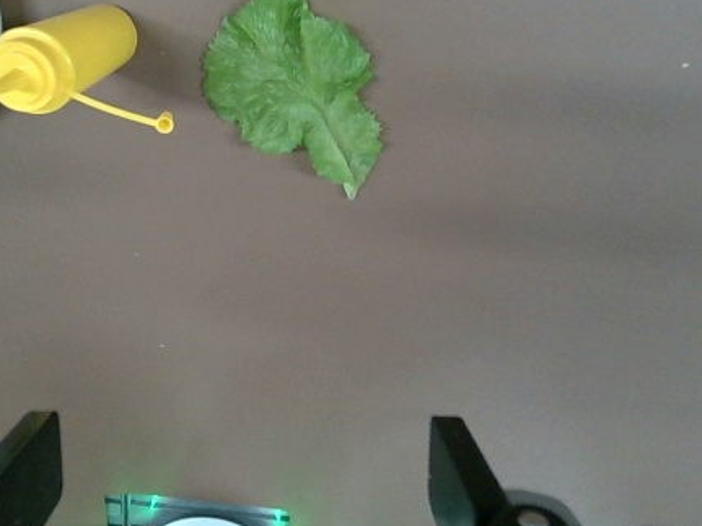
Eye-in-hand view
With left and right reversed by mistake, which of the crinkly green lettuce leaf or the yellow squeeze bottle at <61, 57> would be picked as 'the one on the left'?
The crinkly green lettuce leaf.
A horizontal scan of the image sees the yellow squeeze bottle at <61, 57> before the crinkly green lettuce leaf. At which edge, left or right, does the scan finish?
Right.
